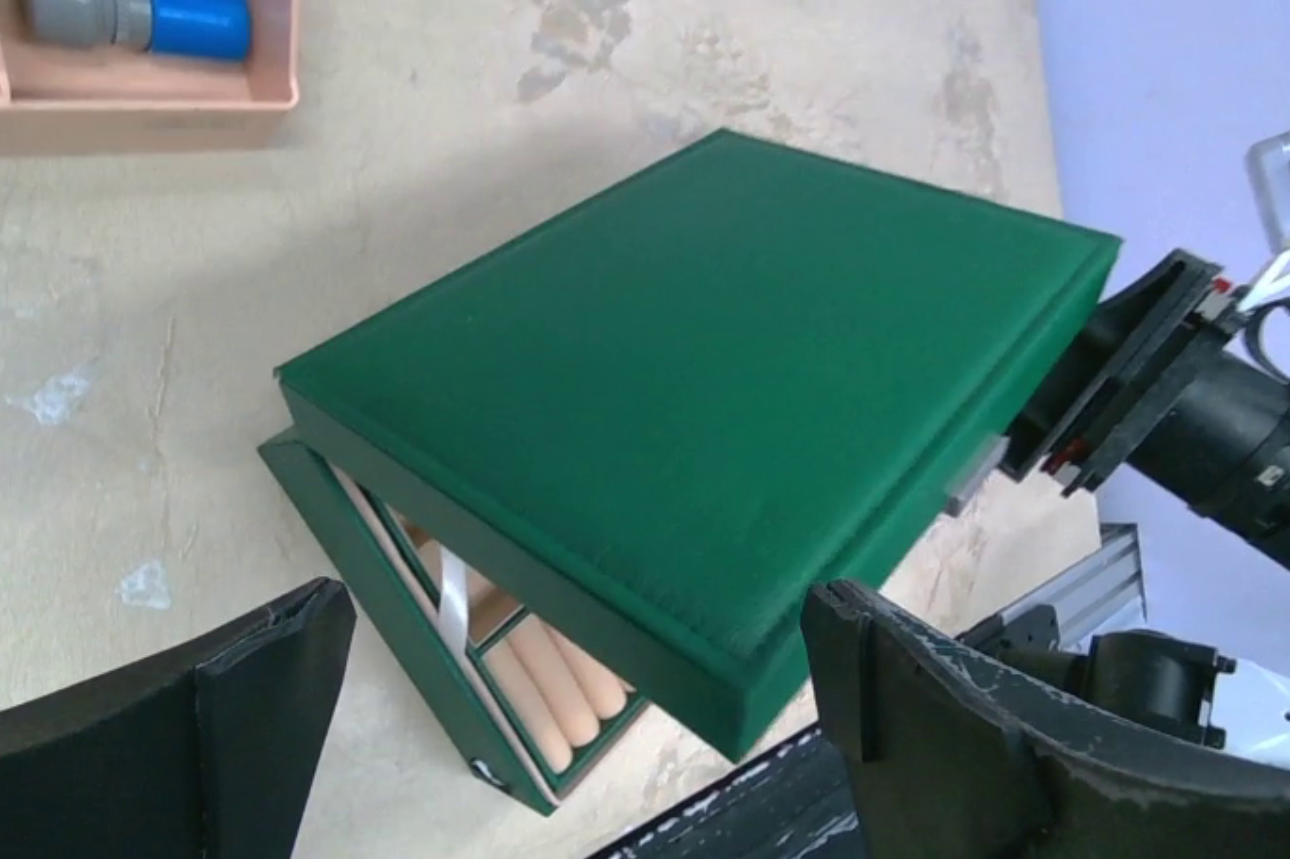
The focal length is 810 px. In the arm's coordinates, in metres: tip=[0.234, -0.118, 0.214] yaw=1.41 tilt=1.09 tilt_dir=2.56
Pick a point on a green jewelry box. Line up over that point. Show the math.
Green jewelry box: pixel (677, 409)
Going straight down, the gripper lands at: (283, 570)
Gap right in the picture ≈ 0.051 m
Gap up in the picture ≈ 0.045 m
Picture right, in the arm's axes = (cos(yaw), sin(yaw)) = (cos(1.41), sin(1.41)) = (0.160, 0.987)
Picture up, in the arm's axes = (-sin(yaw), cos(yaw)) = (-0.987, 0.160)
Move = gap right · picture right + gap up · picture up = 0.051 · (0.160, 0.987) + 0.045 · (-0.987, 0.160) = (-0.036, 0.058) m
Goal = tip + move = (0.234, -0.118) + (-0.036, 0.058) = (0.198, -0.060) m
Length of the move = √((-0.036)² + 0.058²) = 0.068 m
Lined up to begin with (within 0.02 m)? 0.068 ≥ 0.02, so no
